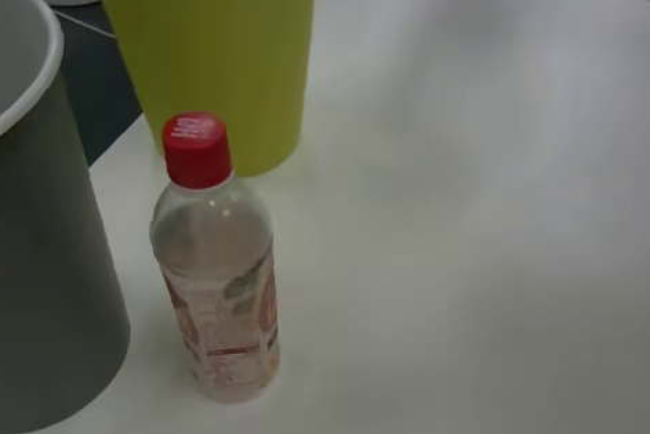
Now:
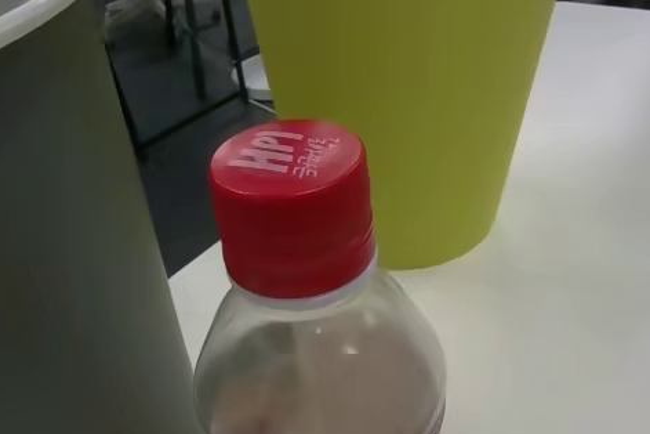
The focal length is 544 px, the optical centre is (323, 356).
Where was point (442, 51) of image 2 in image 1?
[245, 25]
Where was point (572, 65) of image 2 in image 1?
out of view
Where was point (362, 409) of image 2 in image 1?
[235, 237]
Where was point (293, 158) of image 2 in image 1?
[198, 131]
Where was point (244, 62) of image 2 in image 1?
out of view
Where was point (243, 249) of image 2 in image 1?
[179, 170]
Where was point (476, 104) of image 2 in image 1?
[273, 57]
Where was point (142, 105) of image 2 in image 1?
out of view
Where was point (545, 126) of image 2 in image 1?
[332, 55]
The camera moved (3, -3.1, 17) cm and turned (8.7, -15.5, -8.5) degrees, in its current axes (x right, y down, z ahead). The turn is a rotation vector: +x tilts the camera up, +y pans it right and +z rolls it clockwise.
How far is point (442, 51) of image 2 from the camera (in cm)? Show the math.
In image 1: (245, 25)
Lens distortion: small
Without the rotation = (245, 25) rotated by (-8.7, 15.5, 8.5) degrees = (434, 130)
Parallax in y = 130 − 51 = 79 px
Pixels from centre = 130 − 356 = -226 px
Depth = (focal length × move down − pixels from centre × move ahead) / parallax = (544 × (-3.1) − (-226) × 17) / 79 = (-1686.4 − (-3842)) / 79 = 2155.6 / 79 = 27.3 cm
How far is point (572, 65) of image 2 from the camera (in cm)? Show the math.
In image 1: out of view, so can't triangulate
Depth by eye ≈ 61.1 cm
